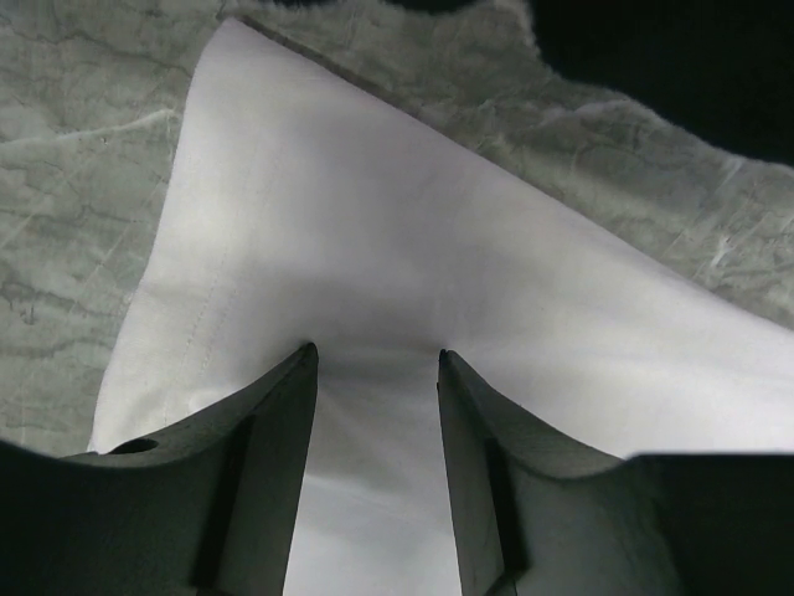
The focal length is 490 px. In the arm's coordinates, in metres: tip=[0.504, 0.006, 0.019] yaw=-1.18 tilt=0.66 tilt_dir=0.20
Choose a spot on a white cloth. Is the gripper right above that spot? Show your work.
White cloth: pixel (326, 220)
Spot straight below the gripper: (374, 353)
Offset right in the picture ~ -0.014 m
Offset up in the picture ~ 0.042 m
Picture right, in the arm's axes = (cos(yaw), sin(yaw)) = (cos(-1.18), sin(-1.18)) = (0.381, -0.925)
Picture up, in the arm's axes = (-sin(yaw), cos(yaw)) = (0.925, 0.381)
Move = offset right * picture right + offset up * picture up = -0.014 * (0.381, -0.925) + 0.042 * (0.925, 0.381) = (0.034, 0.029) m
Goal = tip + move = (0.504, 0.006) + (0.034, 0.029) = (0.538, 0.035) m
Length of the move = sqrt(0.034**2 + 0.029**2) = 0.045 m
Lined up (within 0.02 m)? 0.045 >= 0.02, so no
